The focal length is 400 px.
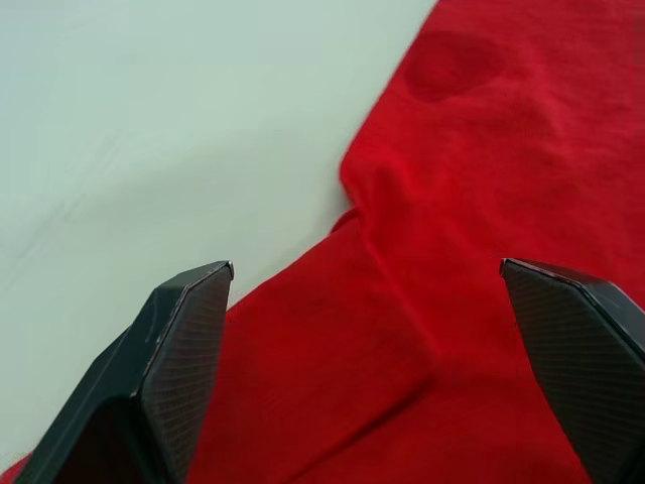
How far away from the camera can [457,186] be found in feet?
0.493

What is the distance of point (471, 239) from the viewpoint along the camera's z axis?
0.452 feet

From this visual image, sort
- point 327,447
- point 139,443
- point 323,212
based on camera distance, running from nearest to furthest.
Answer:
1. point 139,443
2. point 327,447
3. point 323,212

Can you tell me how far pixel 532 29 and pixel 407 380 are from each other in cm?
17.3

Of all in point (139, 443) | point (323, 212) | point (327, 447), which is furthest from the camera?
point (323, 212)

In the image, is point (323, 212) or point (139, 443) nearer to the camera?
point (139, 443)

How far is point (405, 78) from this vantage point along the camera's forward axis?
7.20 inches

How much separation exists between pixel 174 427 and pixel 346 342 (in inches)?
2.54

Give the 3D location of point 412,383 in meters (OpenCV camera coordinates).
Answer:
(0.024, 0.039, 0.107)

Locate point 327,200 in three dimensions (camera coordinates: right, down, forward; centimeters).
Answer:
(0.2, -1.6, 15.4)

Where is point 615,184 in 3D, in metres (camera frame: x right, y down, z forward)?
(0.106, -0.021, 0.142)

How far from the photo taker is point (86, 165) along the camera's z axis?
0.624 ft

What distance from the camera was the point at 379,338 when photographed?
0.391 feet

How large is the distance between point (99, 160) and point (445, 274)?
16.8 centimetres

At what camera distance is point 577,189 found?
0.142 metres

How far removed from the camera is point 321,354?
118 millimetres

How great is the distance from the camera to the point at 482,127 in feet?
0.533

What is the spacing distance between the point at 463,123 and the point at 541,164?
36 mm

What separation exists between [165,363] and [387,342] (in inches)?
2.84

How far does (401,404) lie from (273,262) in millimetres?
64

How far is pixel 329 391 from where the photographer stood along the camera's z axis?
0.369 ft

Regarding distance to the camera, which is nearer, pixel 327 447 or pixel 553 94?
pixel 327 447
